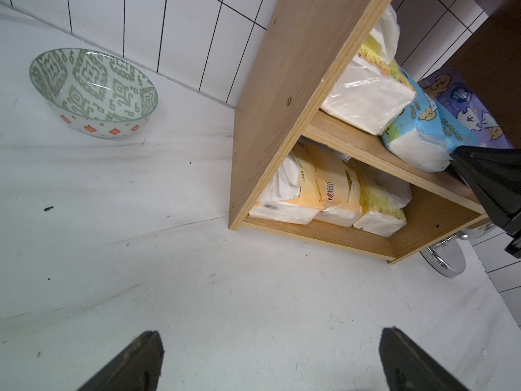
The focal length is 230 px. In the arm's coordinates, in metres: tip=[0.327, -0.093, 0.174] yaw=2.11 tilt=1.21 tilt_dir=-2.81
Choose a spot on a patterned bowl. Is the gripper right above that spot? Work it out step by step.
Patterned bowl: pixel (98, 92)
Where the gripper would land: (178, 377)
Offset right in the image ≈ -0.172 m
Offset up in the image ≈ 0.279 m
Image right, in the arm's axes = (cos(yaw), sin(yaw)) = (cos(2.11), sin(2.11)) = (-0.513, 0.858)
Image up, in the arm's axes = (-sin(yaw), cos(yaw)) = (-0.858, -0.513)
Move = offset right · image right + offset up · image up = -0.172 · (-0.513, 0.858) + 0.279 · (-0.858, -0.513) = (-0.151, -0.291) m
Goal = tip + move = (0.327, -0.093) + (-0.151, -0.291) = (0.176, -0.384) m
Distance to move = √((-0.151)² + (-0.291)²) = 0.328 m
Lined up (within 0.02 m)? 0.328 ≥ 0.02, so no
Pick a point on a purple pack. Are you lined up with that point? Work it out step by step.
Purple pack: pixel (445, 87)
Where the gripper would land: (178, 377)
Offset right in the image ≈ 0.224 m
Offset up in the image ≈ 0.281 m
Image right, in the arm's axes = (cos(yaw), sin(yaw)) = (cos(2.11), sin(2.11)) = (-0.513, 0.858)
Image up, in the arm's axes = (-sin(yaw), cos(yaw)) = (-0.858, -0.513)
Move = offset right · image right + offset up · image up = 0.224 · (-0.513, 0.858) + 0.281 · (-0.858, -0.513) = (-0.356, 0.048) m
Goal = tip + move = (0.327, -0.093) + (-0.356, 0.048) = (-0.029, -0.045) m
Distance to move = √((-0.356)² + 0.048²) = 0.359 m
Lined up (within 0.02 m)? 0.359 ≥ 0.02, so no
